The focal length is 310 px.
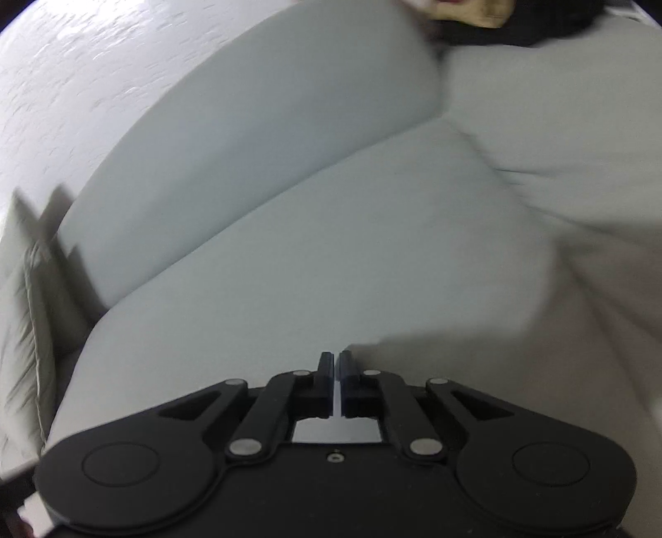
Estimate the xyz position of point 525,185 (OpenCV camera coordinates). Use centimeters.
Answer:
(12.4, -6.8, 17.1)

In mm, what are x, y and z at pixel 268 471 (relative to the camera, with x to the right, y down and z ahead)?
(-13, 35, 50)

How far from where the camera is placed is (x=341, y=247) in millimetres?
217

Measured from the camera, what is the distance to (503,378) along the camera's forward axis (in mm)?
105

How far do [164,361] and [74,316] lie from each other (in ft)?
1.801

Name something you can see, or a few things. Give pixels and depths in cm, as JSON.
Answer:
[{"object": "seat", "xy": [289, 269], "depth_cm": 23.4}]

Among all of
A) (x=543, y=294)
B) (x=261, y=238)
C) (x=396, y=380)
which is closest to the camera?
(x=396, y=380)

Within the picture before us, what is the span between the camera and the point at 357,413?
9.2 cm

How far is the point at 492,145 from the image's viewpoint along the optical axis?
0.215m

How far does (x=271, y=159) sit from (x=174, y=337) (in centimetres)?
25.1

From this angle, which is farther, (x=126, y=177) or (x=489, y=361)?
(x=126, y=177)

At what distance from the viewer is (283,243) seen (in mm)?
266

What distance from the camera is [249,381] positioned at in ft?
0.577

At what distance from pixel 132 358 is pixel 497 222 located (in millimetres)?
374

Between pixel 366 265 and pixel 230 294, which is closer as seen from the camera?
pixel 366 265

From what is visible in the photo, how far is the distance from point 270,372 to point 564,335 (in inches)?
6.03

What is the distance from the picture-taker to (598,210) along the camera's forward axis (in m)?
0.120

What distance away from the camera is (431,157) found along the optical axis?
24.1 cm
